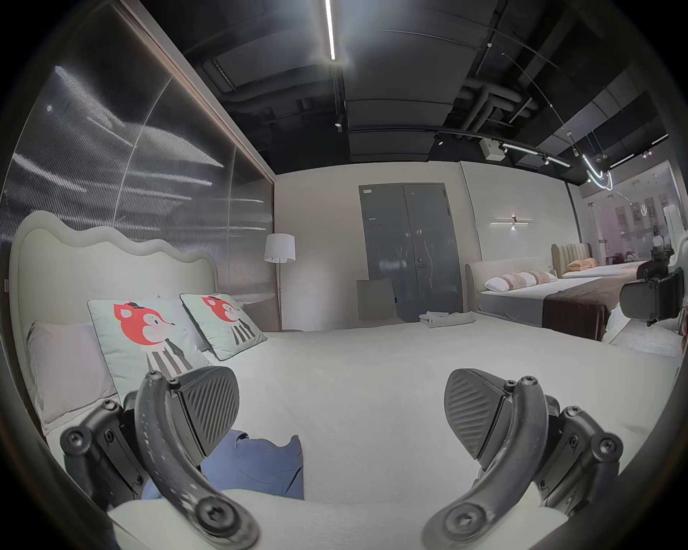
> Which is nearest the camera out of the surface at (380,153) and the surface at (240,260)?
the surface at (240,260)
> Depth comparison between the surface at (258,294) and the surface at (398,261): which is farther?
the surface at (398,261)
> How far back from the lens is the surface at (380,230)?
roughly 2.95 m
